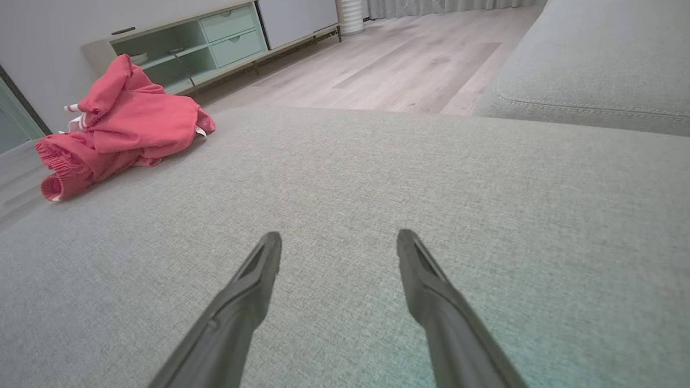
Operator: Which is at a greater distance from the camera, the spot at (445, 295) or the spot at (338, 165)?
Robot: spot at (338, 165)
Operator: Let me know the depth of the spot at (461, 45). Report lengths in m. Leave out the unit.
Robot: 1.990
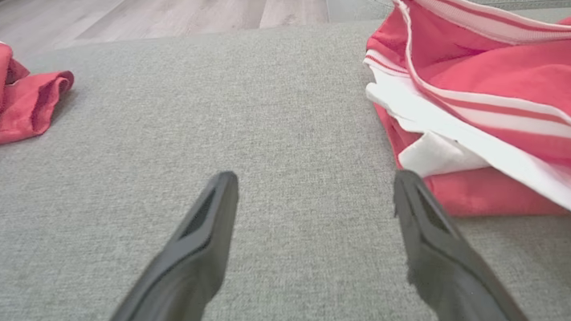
Operator: Which is at a greater distance from the camera, the spot at (82, 57) or the spot at (273, 186)?
Robot: spot at (82, 57)
Operator: Let me know the depth of the spot at (16, 20). Report lengths in m. Leave out the unit.
Robot: 1.834
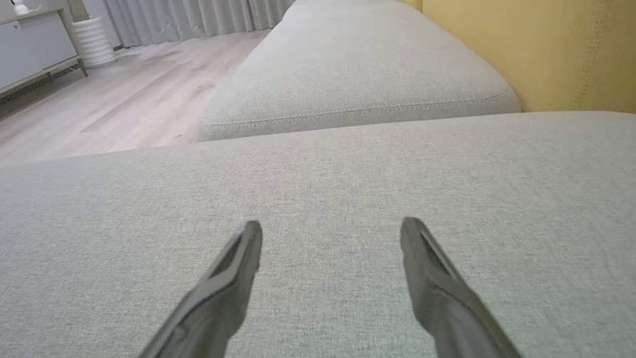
Operator: Which is at a greater distance from the camera, the spot at (197, 353) or the spot at (163, 82)?
Robot: spot at (163, 82)
Operator: Let me know the depth of the spot at (401, 183). Report lengths in m. Leave out the unit.
Robot: 0.268
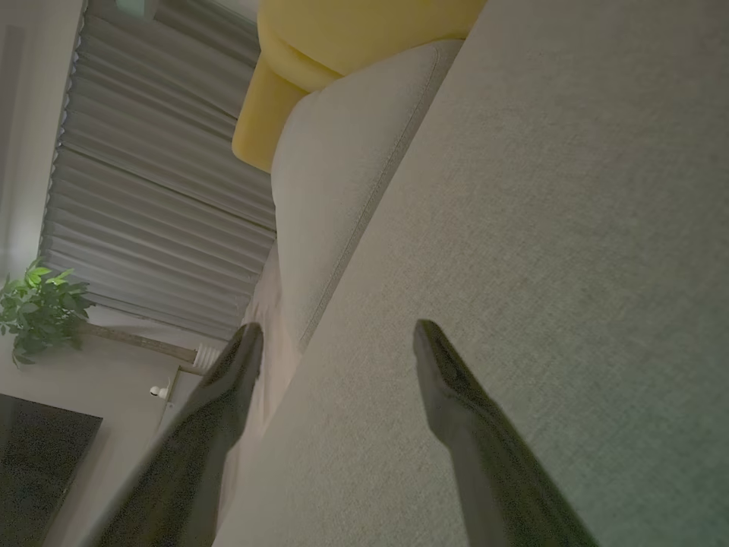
Operator: Which is at a greater distance from the camera, the spot at (559, 266) or the spot at (52, 138)?
Robot: spot at (52, 138)
Operator: Let me know the depth of the spot at (107, 80). Report lengths in m. Leave out the unit.
Robot: 2.988
